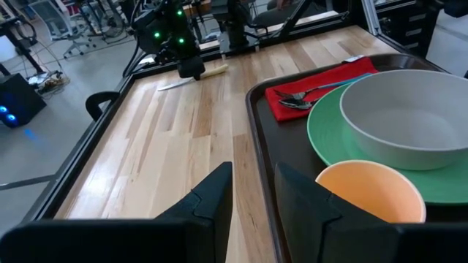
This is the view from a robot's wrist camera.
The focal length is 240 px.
Tell me the distance between the camera and the pale grey bowl seen at 404,106. Say it as you would aloud.
Answer:
fifteen inches
Teleop check: in the wrist view, should I jog up or down to line up with the cup seen at 363,181, and how far? Say it as you would aloud.
Answer:
three inches down
does the gripper's pointing line pass within 2 inches of the fork seen at 297,96
Write 1 for yes and 0 for no.
Answer:
0
